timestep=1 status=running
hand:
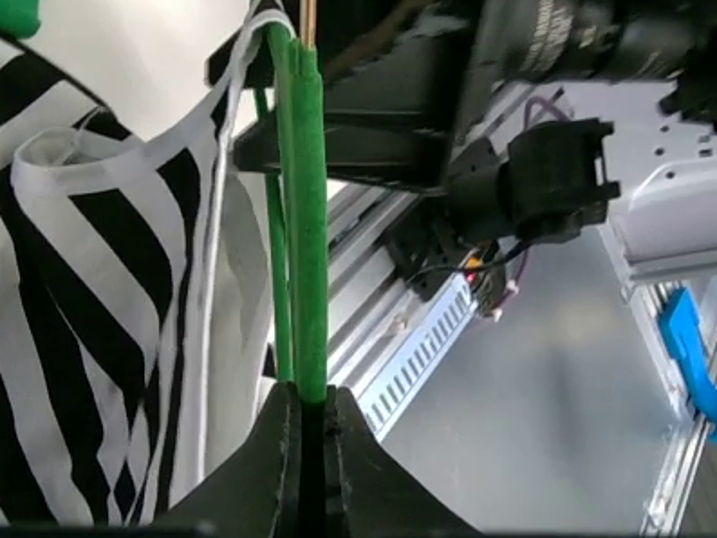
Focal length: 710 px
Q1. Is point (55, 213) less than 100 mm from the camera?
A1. No

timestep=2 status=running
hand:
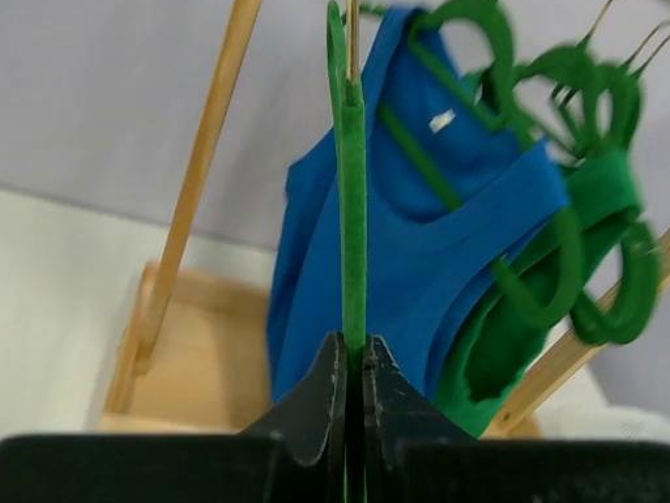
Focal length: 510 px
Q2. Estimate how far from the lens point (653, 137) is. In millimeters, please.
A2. About 788 mm

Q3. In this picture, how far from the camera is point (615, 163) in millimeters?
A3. About 316 mm

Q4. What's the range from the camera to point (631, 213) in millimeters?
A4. About 303 mm

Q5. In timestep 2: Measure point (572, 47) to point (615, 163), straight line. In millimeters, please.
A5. About 133 mm

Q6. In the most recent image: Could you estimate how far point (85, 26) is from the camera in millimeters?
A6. About 593 mm

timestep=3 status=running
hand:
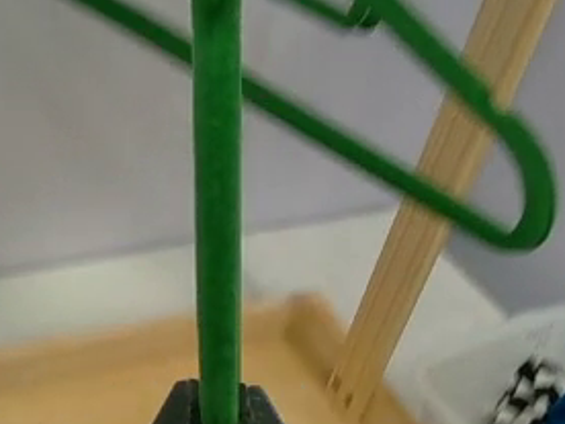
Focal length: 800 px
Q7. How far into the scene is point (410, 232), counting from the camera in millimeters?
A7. About 660 mm

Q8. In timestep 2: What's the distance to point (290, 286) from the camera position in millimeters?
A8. About 539 mm

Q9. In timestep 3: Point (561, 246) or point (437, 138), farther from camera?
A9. Point (561, 246)

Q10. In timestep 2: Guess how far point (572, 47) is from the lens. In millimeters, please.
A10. About 398 mm

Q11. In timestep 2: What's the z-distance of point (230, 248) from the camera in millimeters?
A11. About 799 mm

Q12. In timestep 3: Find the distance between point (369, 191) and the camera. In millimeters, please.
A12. About 1075 mm

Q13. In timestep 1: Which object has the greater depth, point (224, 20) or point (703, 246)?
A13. Point (703, 246)

